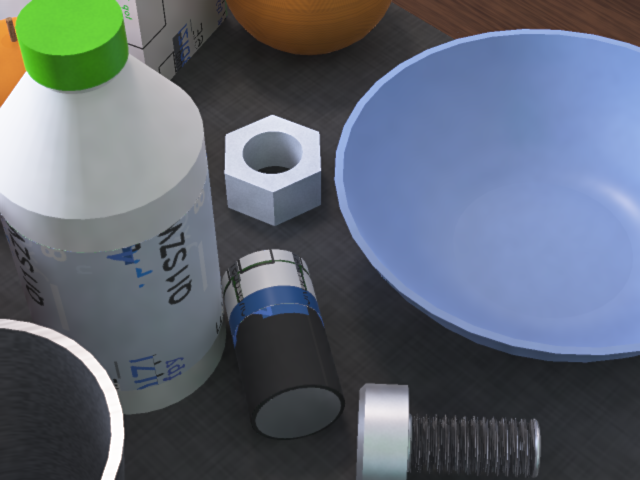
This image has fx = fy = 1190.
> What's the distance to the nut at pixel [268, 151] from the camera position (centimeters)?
49.9
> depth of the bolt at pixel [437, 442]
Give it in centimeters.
38.8
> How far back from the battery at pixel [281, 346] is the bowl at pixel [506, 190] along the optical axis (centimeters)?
8.6
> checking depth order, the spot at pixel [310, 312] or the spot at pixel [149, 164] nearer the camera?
spot at pixel [149, 164]
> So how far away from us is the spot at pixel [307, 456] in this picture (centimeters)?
41.3
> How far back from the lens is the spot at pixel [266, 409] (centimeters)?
39.9
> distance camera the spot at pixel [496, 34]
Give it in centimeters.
48.9
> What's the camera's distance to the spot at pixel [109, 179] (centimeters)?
34.4
